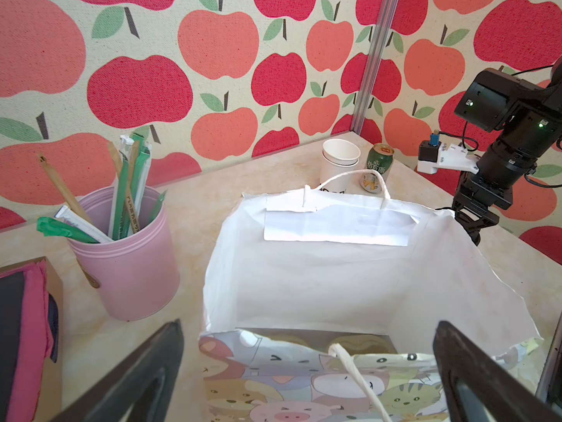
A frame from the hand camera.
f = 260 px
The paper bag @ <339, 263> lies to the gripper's right.
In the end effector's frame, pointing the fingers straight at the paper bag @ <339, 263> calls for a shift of 0.04 m right and 0.11 m down.
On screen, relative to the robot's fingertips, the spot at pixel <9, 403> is lower.
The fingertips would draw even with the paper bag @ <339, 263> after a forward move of 0.16 m.
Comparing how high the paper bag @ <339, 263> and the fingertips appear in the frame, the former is higher.
